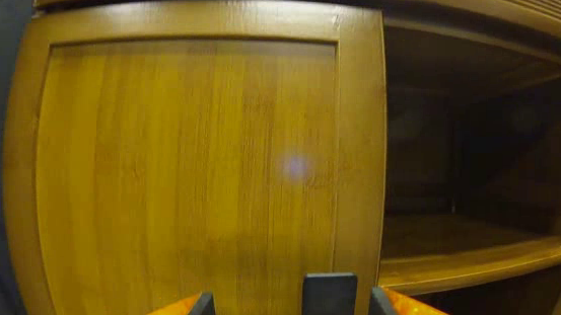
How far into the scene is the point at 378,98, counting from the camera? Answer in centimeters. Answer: 20.0 cm
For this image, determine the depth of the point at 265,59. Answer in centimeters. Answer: 20.2 cm
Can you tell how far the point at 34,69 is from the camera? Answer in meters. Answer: 0.190 m
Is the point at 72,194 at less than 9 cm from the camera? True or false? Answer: False
